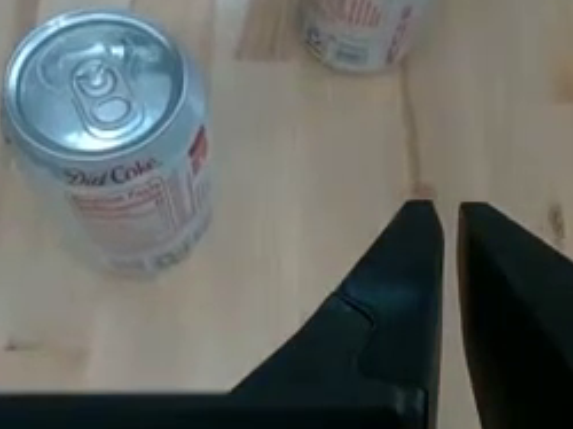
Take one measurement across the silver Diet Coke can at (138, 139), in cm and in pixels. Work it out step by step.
Actual size ≈ 5.8 cm
Edges: (13, 146), (208, 136)
Size in pixels = sqrt((208 - 13)^2 + (146 - 136)^2) = 195 px
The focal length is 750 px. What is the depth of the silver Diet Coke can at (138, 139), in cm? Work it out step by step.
Distance = focal length * actual size / size in pixels = 750 * 5.8 / 195 = 22.3 cm
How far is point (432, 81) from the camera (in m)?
0.395
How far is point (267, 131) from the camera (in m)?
0.364
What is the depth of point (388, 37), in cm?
35.4
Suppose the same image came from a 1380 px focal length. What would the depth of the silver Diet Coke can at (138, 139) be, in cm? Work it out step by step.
Distance = focal length * actual size / size in pixels = 1380 * 5.8 / 195 = 41.0 cm
